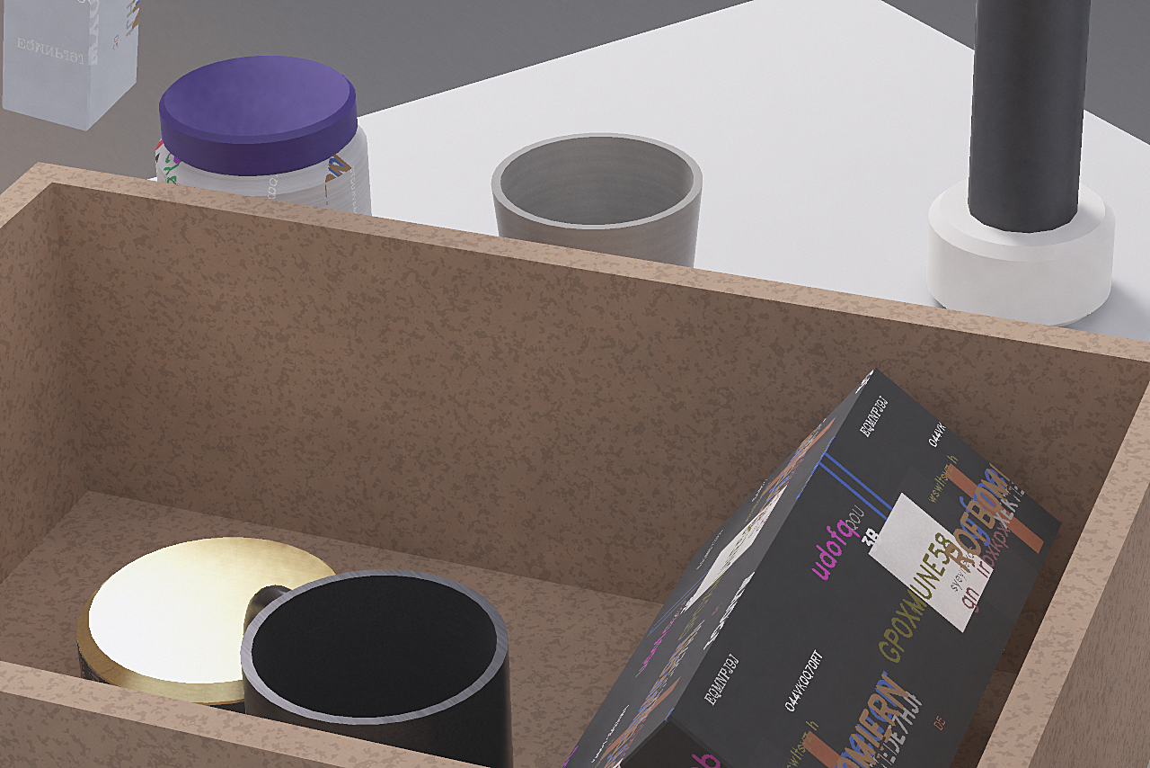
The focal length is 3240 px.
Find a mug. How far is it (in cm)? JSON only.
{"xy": [384, 663], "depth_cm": 90.5}
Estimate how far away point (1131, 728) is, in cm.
91.5
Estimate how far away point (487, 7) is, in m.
3.647
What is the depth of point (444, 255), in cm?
99.6
